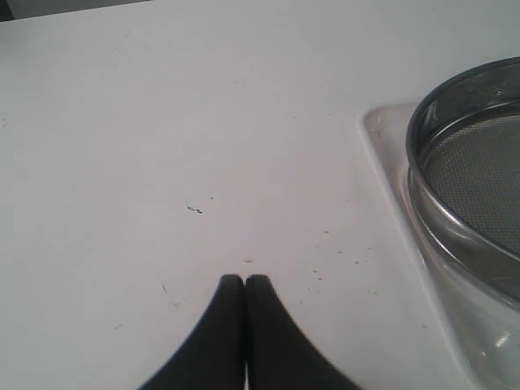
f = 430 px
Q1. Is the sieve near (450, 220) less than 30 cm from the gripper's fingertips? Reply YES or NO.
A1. YES.

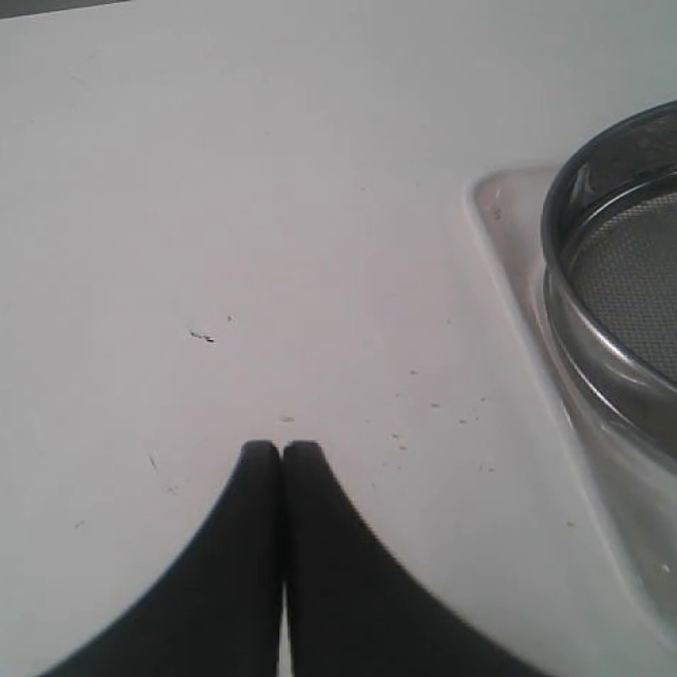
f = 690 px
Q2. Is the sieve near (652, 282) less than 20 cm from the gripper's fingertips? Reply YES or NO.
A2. NO.

